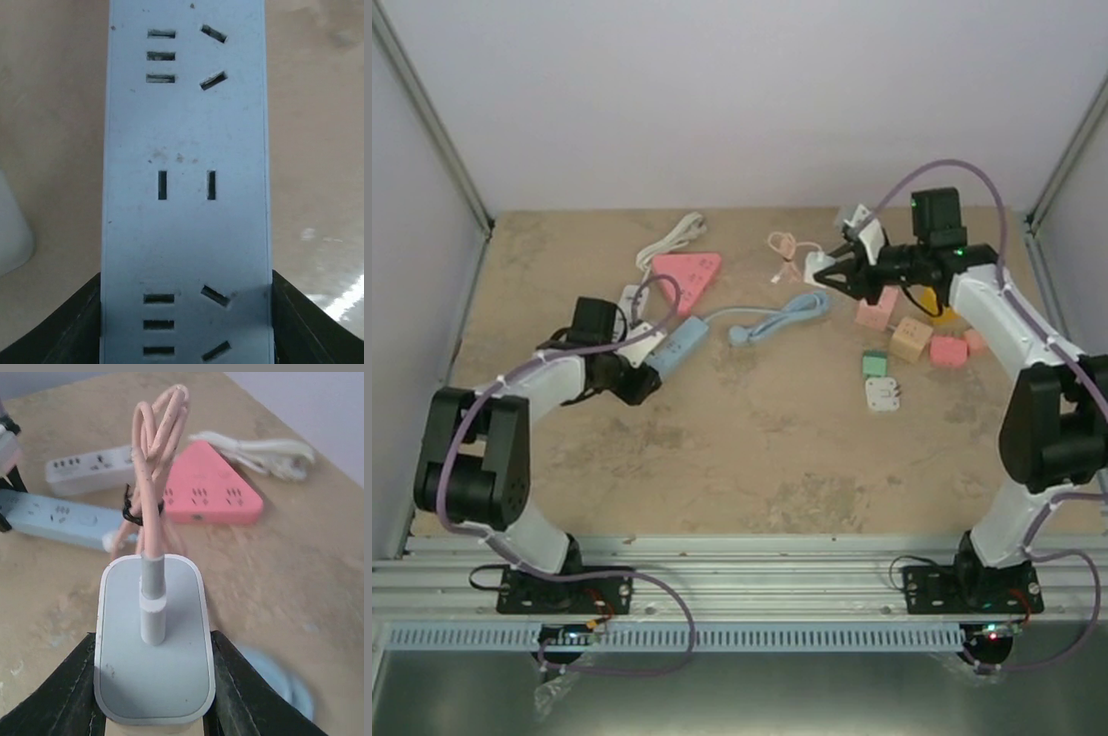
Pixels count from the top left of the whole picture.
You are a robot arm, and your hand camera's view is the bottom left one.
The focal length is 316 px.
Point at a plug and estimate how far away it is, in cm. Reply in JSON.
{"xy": [154, 671], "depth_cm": 7.7}
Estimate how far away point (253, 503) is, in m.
0.38
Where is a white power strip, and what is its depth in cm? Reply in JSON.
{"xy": [85, 469], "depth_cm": 43.7}
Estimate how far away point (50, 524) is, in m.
0.36
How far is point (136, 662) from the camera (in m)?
0.08
